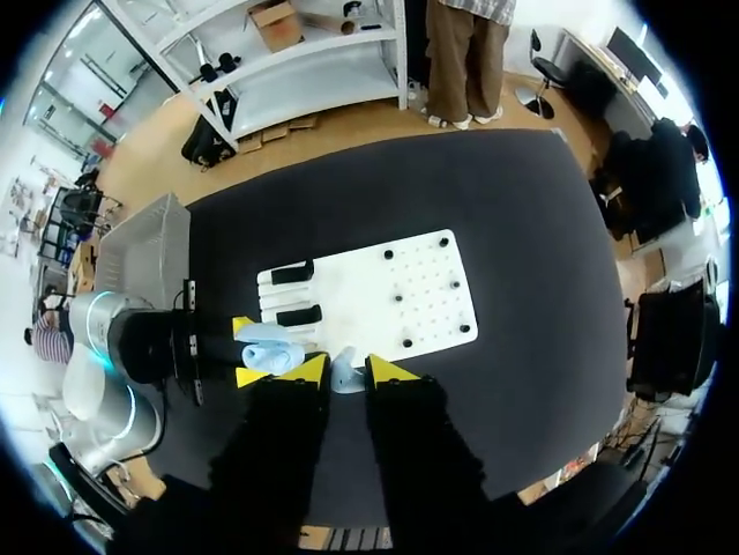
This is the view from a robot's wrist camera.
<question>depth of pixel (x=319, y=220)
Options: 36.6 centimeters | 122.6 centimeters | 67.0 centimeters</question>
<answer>36.6 centimeters</answer>
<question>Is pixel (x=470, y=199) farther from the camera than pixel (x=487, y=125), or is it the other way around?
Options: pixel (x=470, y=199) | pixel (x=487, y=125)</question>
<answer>pixel (x=487, y=125)</answer>
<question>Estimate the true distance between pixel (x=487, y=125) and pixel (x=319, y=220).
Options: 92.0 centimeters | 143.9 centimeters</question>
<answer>143.9 centimeters</answer>
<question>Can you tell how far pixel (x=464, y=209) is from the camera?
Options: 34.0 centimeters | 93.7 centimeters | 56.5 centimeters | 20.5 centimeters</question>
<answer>34.0 centimeters</answer>
